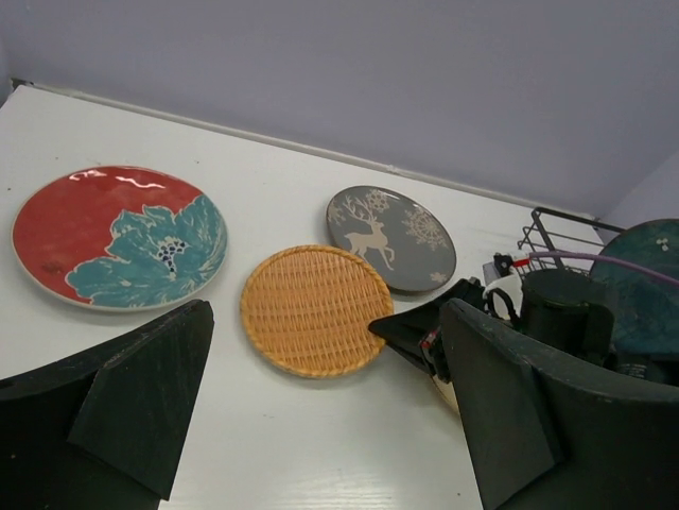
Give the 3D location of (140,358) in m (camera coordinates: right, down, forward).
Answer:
(-0.048, 0.023, 0.098)

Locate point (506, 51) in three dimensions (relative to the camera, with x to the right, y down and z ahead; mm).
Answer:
(259, -330, 649)

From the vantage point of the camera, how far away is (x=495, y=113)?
2.403 feet

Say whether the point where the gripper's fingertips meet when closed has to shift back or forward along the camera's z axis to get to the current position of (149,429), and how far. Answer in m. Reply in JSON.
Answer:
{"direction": "back", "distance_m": 0.048}

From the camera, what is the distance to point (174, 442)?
0.12 metres

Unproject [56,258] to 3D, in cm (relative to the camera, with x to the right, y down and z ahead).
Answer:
(-28.8, -0.3, 41.4)

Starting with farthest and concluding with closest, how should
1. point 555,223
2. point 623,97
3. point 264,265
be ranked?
1. point 555,223
2. point 623,97
3. point 264,265

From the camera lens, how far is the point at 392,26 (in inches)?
23.73

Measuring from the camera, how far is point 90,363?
0.09 m

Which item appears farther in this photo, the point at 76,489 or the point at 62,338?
the point at 62,338

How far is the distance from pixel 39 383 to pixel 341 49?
0.65 m

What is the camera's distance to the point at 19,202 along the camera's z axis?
1.498 feet

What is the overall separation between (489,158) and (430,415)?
1.774ft

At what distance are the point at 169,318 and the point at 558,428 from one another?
4.00 inches

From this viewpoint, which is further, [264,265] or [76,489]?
[264,265]

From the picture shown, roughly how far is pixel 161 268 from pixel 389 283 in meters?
0.28

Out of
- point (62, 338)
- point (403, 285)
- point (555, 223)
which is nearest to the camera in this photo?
point (62, 338)

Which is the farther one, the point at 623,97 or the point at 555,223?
the point at 555,223

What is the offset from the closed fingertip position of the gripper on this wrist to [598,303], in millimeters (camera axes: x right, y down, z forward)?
(202, 16, 166)

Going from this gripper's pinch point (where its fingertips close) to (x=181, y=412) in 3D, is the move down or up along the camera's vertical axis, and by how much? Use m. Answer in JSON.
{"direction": "down", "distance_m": 0.029}

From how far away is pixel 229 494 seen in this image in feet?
1.15

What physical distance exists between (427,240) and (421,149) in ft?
0.70

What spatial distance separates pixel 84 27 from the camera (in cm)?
56.1

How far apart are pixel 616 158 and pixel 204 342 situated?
0.96m

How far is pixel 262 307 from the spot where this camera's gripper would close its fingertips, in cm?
33.0

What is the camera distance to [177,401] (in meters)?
0.12

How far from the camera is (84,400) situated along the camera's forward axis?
0.08 metres
